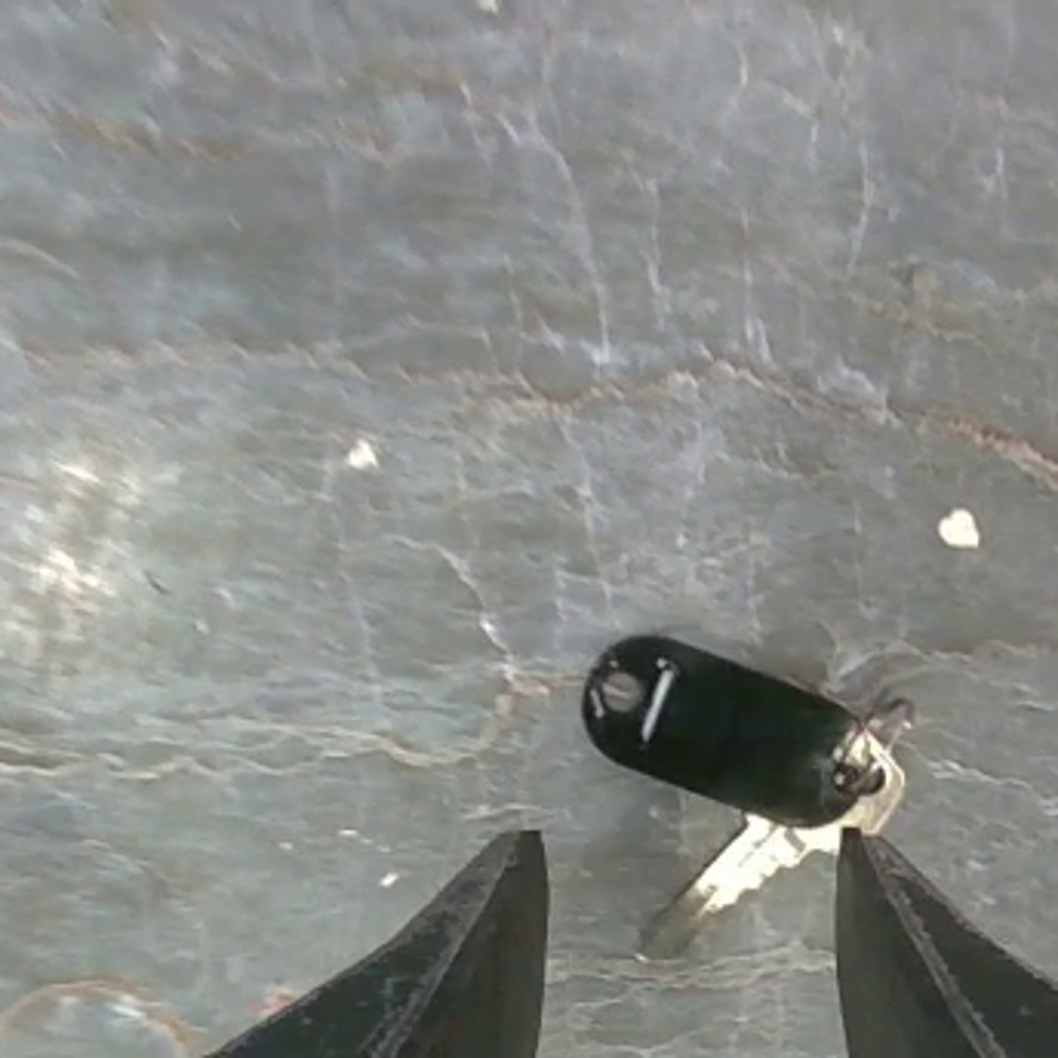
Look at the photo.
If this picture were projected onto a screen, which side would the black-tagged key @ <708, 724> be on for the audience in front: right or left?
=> Right.
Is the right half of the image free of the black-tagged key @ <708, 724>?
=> No.
